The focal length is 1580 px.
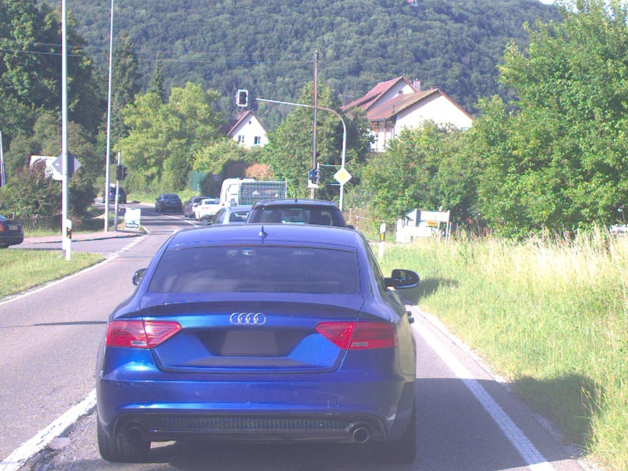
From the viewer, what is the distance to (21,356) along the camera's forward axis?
15.6m

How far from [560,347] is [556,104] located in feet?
74.0

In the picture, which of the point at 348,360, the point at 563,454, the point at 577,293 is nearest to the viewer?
the point at 348,360

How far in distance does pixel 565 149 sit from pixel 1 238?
69.9ft

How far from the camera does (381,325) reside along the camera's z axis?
8169 millimetres

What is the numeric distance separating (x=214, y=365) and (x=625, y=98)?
2779cm

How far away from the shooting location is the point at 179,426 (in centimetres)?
805

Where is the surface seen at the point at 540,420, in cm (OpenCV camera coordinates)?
(164, 133, 1136)

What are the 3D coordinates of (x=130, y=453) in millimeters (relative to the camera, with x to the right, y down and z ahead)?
(-994, 1175, 8578)

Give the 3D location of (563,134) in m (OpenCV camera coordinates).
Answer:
(5.68, -2.29, 35.76)

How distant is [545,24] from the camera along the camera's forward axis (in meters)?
36.9

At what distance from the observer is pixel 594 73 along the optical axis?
35257 mm

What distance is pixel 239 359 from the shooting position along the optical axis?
8.22 m

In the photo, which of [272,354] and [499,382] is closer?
[272,354]

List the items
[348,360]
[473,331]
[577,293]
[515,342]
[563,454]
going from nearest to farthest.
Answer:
[348,360], [563,454], [515,342], [473,331], [577,293]

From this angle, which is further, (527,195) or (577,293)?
(527,195)

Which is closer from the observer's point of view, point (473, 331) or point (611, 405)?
point (611, 405)

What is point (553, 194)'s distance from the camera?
35417 millimetres

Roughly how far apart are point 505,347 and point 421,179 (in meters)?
52.1

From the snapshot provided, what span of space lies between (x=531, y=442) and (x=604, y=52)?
25.5 metres

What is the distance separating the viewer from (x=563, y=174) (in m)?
35.2

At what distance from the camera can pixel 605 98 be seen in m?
34.8

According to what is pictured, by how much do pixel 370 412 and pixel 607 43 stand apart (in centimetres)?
2873
